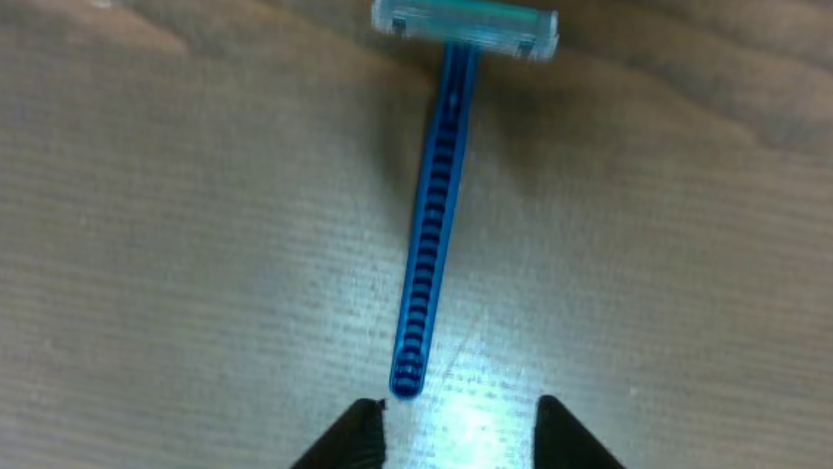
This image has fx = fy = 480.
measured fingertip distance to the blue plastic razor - 9 cm
